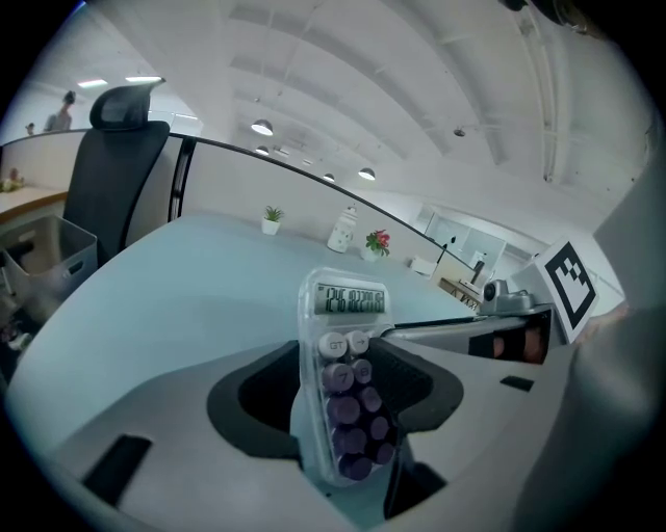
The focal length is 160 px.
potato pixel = can't see any potato
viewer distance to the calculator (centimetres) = 8.3
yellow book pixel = not in view
